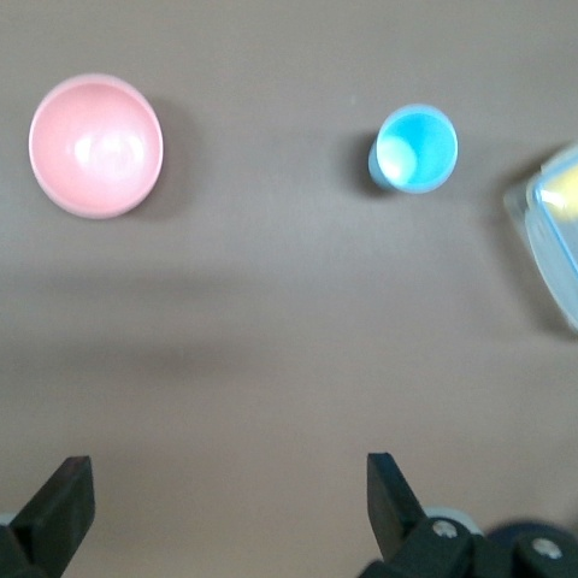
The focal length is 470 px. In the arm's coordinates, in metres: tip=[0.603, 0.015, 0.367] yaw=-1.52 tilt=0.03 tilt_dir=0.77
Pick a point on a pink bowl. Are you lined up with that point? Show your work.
Pink bowl: at (95, 131)
Where the gripper would land: (257, 313)
Error right in the picture: about -0.171 m
Error up in the picture: about 0.200 m
Picture right, in the arm's axes = (cos(yaw), sin(yaw)) = (cos(-1.52), sin(-1.52)) = (0.051, -0.999)
Picture up, in the arm's axes = (-sin(yaw), cos(yaw)) = (0.999, 0.051)
Move = error right * picture right + error up * picture up = -0.171 * (0.051, -0.999) + 0.200 * (0.999, 0.051) = (0.191, 0.181) m
Goal = tip + move = (0.603, 0.015) + (0.191, 0.181) = (0.794, 0.196) m
Distance to move = sqrt(0.191^2 + 0.181^2) = 0.263 m
Lined up (within 0.02 m)? 0.263 >= 0.02, so no
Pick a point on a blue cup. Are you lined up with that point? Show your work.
Blue cup: at (413, 153)
Where the gripper would land: (257, 313)
Error right in the picture: about 0.173 m
Error up in the picture: about 0.175 m
Picture right, in the arm's axes = (cos(yaw), sin(yaw)) = (cos(-1.52), sin(-1.52)) = (0.051, -0.999)
Picture up, in the arm's axes = (-sin(yaw), cos(yaw)) = (0.999, 0.051)
Move = error right * picture right + error up * picture up = 0.173 * (0.051, -0.999) + 0.175 * (0.999, 0.051) = (0.184, -0.164) m
Goal = tip + move = (0.603, 0.015) + (0.184, -0.164) = (0.787, -0.149) m
Distance to move = sqrt(0.184^2 + (-0.164)^2) = 0.246 m
Lined up (within 0.02 m)? 0.246 >= 0.02, so no
